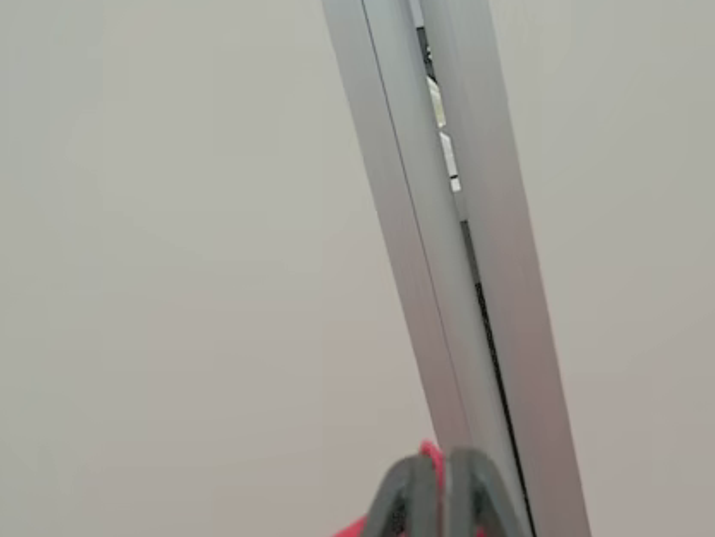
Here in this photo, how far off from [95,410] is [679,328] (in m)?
0.335

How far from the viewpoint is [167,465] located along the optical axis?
0.498m

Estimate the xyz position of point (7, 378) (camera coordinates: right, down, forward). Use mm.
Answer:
(-212, 67, 525)

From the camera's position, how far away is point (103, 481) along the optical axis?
519 mm

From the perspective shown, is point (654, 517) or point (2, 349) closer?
point (654, 517)

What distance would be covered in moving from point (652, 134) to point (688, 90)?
2.3 centimetres

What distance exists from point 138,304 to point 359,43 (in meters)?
0.191

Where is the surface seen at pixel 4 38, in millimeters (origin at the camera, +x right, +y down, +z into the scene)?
(-181, -117, 456)

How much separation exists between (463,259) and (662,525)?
16.5 centimetres

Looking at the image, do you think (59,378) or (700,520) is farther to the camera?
(59,378)

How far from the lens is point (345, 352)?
438 millimetres

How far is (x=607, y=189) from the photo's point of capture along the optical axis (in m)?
0.368

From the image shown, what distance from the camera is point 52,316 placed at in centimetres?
50.0

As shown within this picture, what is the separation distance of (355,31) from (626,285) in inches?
6.65

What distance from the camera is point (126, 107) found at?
0.446m

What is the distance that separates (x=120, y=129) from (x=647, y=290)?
275 mm

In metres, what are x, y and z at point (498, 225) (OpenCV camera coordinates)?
(0.065, -0.020, 0.392)

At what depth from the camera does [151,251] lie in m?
0.465

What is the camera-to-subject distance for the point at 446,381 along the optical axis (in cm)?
42.3

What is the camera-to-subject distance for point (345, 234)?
0.421 metres
